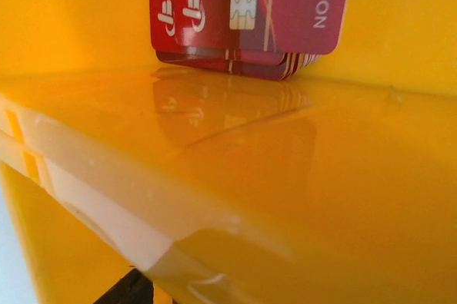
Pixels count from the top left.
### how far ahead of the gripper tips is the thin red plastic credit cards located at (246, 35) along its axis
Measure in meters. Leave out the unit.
0.021

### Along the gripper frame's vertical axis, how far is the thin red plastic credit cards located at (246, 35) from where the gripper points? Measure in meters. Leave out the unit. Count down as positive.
-0.071

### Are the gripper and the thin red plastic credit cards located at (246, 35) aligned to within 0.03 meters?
no

